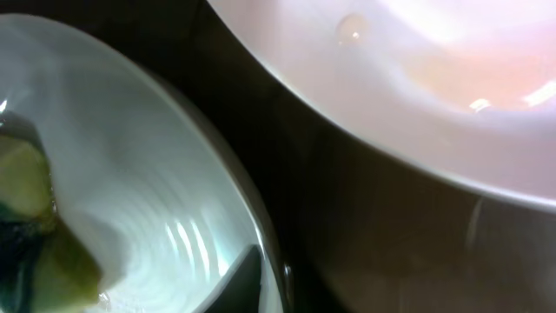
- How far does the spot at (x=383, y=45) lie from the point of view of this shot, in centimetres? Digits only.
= 6.6
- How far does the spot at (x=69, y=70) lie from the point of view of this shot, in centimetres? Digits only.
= 12.3
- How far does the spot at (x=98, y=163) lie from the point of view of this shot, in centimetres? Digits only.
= 13.2
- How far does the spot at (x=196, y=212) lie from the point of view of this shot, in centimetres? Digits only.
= 11.8
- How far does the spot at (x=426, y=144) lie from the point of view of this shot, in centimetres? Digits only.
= 6.2
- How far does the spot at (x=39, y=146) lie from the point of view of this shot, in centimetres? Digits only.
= 14.1
